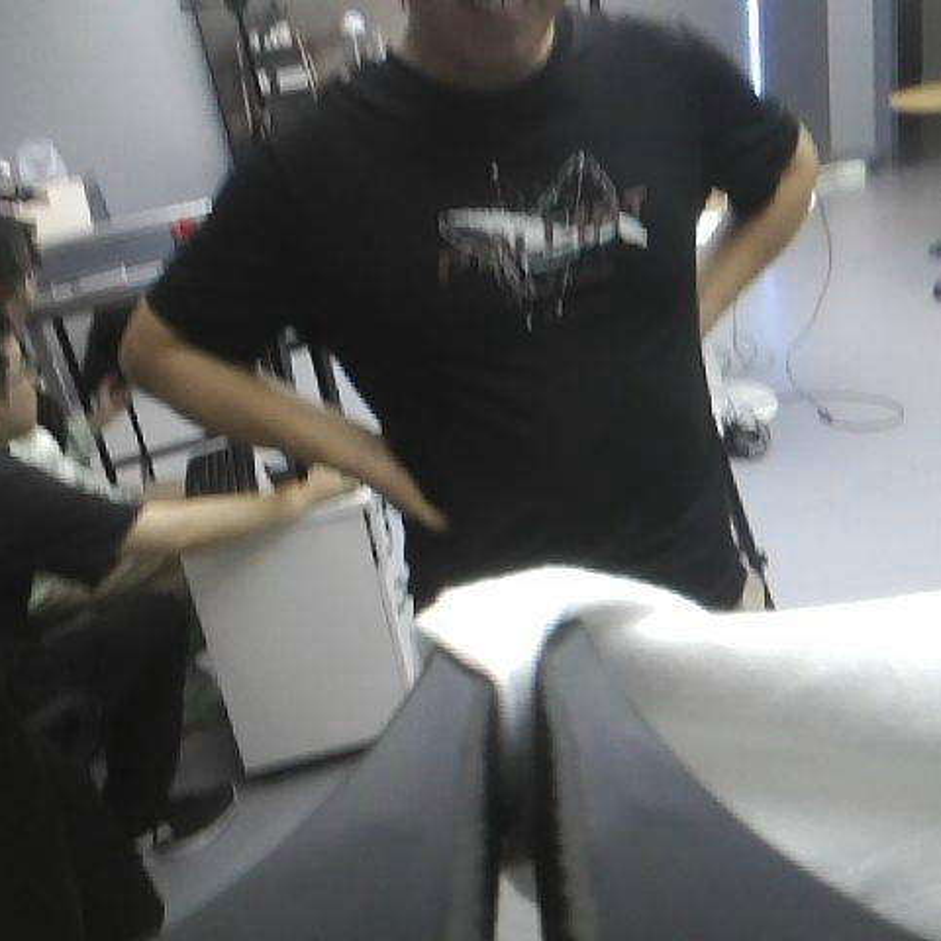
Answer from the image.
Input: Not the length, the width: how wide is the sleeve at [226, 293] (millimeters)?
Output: Just about 101 mm.
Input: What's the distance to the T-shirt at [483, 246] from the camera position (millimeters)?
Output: The T-shirt at [483, 246] sits about 832 mm away.
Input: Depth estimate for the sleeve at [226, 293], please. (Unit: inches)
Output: That's 33.8 in.
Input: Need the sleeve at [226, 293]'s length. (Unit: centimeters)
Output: Around 15.4 cm, longest side.
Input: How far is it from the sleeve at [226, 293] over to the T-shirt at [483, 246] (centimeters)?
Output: Looks like 23.2 cm.
